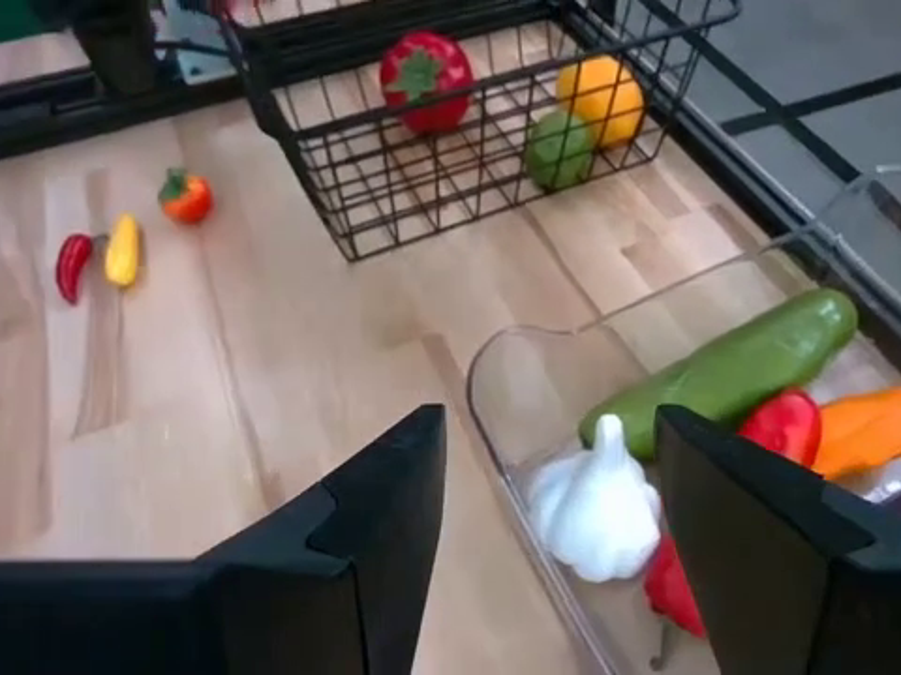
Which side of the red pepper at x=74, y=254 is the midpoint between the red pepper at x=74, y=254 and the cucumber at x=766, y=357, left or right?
right

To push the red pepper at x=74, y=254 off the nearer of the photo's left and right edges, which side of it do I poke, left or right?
right

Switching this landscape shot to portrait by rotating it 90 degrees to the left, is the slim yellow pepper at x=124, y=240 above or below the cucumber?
below

